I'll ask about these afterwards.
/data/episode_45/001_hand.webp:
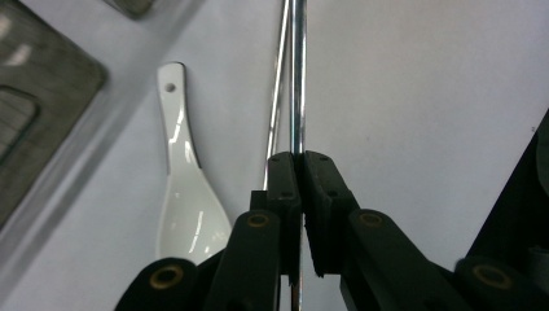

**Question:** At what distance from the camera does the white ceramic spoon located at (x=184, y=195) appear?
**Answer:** The camera is 169 mm from the white ceramic spoon located at (x=184, y=195).

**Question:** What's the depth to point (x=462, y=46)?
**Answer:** Its depth is about 182 mm.

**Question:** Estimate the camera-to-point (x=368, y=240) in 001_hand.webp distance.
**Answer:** 62 mm from the camera.

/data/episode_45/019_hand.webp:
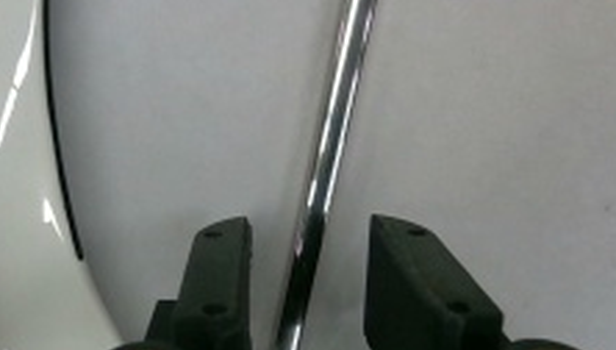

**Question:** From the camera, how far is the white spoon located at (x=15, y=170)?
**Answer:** Somewhere near 99 mm.

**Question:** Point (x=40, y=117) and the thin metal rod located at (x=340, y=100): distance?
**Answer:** That's roughly 55 mm.

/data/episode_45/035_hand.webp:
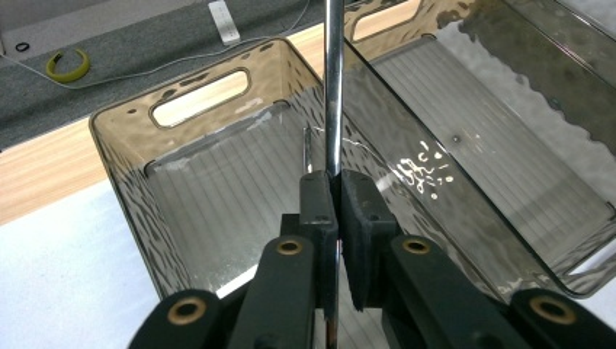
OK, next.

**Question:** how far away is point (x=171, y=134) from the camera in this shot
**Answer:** About 272 mm from the camera.

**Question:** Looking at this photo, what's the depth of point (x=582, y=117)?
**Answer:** Close to 263 mm.

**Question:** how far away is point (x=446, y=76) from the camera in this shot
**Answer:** It's 337 mm away.

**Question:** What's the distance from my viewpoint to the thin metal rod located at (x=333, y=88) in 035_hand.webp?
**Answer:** Estimated at 89 mm.

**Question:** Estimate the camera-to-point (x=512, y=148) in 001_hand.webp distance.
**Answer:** 177 mm from the camera.

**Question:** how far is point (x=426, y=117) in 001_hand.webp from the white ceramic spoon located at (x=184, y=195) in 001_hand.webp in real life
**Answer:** About 159 mm apart.

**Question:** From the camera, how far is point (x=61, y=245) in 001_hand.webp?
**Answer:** About 166 mm.

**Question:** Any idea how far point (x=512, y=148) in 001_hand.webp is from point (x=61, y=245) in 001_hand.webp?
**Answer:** approx 283 mm

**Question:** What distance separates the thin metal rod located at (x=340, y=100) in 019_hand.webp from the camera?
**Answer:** It's 119 mm away.

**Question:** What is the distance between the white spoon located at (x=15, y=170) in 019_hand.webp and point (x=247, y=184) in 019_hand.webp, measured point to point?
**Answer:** roughly 42 mm

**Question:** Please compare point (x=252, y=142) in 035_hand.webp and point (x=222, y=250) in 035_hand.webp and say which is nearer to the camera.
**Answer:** I'd say point (x=222, y=250) in 035_hand.webp.

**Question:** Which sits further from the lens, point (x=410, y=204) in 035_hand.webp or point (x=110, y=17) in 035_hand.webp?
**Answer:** It would be point (x=110, y=17) in 035_hand.webp.

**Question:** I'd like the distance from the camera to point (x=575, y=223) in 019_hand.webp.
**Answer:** Depth: 126 mm.

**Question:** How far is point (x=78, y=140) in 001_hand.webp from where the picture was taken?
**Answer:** Close to 171 mm.

